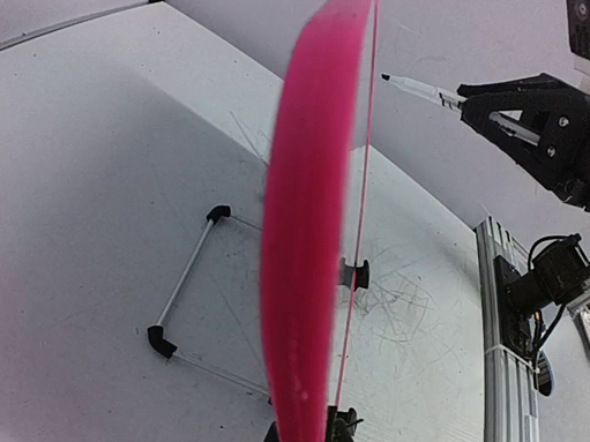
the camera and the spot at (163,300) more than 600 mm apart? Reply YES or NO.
NO
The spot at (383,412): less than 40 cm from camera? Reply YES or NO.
YES
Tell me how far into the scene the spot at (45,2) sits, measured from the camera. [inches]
Around 15.4 in
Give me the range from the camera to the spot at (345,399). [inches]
Around 12.4 in
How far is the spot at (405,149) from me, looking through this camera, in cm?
Around 66.5 cm
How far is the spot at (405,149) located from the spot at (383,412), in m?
Around 0.468 m
